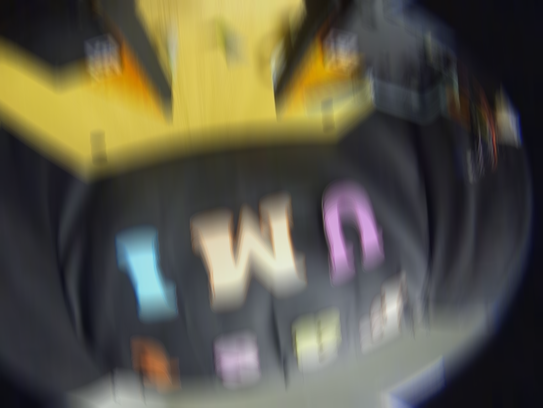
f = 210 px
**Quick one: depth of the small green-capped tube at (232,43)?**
24.8 cm

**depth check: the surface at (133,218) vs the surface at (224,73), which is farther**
The surface at (133,218)

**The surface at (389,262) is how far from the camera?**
90.4 cm

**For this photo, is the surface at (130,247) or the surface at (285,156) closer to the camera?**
The surface at (130,247)

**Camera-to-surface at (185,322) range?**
67.1 cm

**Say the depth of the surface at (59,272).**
50.3 cm

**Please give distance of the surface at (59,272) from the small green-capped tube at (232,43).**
112.0 cm

